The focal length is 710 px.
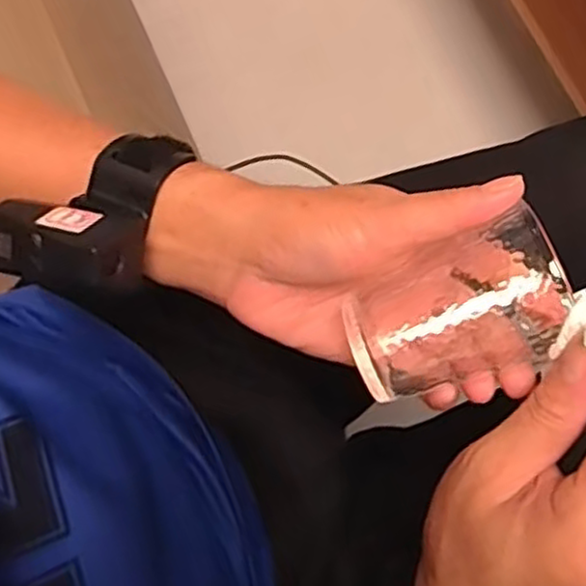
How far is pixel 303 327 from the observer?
34.2cm

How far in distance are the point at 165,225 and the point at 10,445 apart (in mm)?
118

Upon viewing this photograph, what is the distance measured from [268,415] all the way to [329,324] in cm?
14.8

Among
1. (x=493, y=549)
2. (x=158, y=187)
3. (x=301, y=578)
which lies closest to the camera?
(x=493, y=549)

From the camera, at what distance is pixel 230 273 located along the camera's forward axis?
334 mm

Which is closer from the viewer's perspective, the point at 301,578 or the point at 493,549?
the point at 493,549

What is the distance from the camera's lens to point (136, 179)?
1.100 feet

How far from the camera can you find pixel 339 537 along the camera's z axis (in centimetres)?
45.3

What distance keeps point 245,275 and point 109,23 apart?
0.797 metres

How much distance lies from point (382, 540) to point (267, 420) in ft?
0.325

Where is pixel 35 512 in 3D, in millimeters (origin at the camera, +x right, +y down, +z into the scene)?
(-108, 91, 351)

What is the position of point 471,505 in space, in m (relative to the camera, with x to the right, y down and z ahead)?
(0.070, 0.080, 0.283)

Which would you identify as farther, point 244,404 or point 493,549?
point 244,404

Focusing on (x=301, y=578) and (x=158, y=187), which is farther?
(x=301, y=578)

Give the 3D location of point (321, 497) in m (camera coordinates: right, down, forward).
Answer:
(0.021, 0.121, 0.462)

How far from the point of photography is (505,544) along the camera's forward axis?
0.268 m

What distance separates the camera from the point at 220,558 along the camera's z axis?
1.393 ft

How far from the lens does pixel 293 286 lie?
1.079ft

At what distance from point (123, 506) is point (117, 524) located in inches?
0.42

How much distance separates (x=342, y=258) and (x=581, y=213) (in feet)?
0.732

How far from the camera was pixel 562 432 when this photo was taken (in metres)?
0.271

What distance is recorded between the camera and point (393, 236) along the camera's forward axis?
11.89 inches

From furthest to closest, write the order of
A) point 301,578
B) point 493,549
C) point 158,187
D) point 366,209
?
point 301,578, point 158,187, point 366,209, point 493,549
